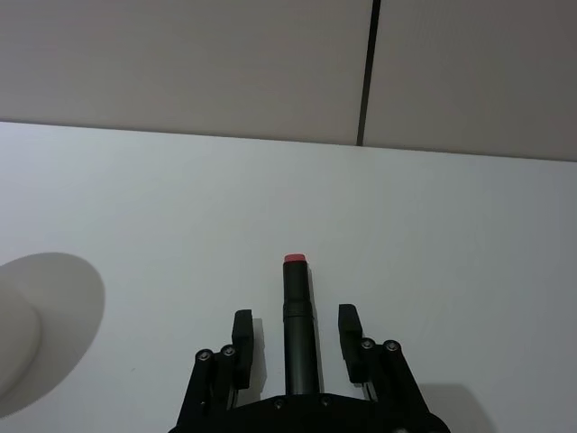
range to the dark red-tipped marker at pixel [297, 289]	17.2 centimetres
the point at [146, 163] depth estimate	27.3 centimetres
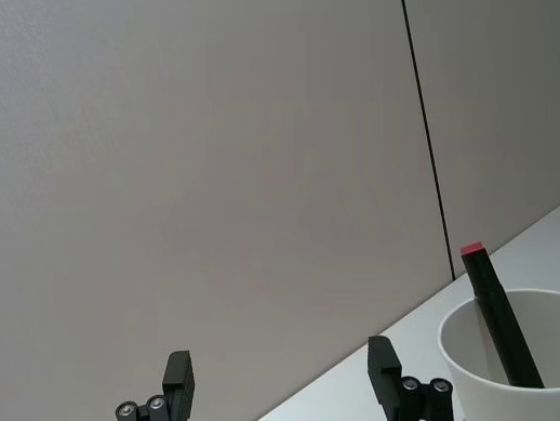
range to the pen holder at pixel [537, 397]	19.9 centimetres
the point at [534, 28] depth estimate	54.6 centimetres
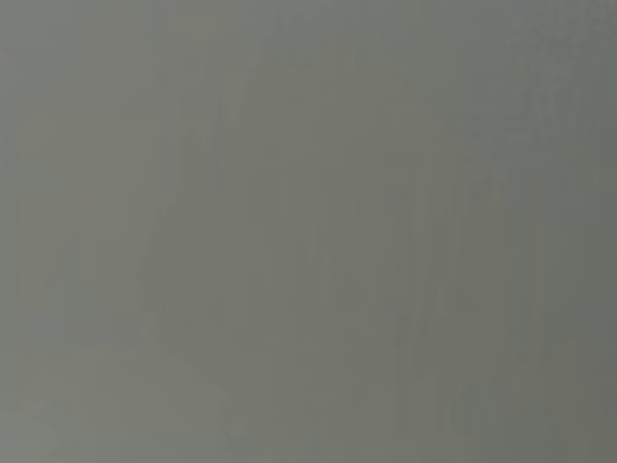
range to the point at [56, 218]	34.2 centimetres
the point at [48, 105] depth estimate	33.6 centimetres
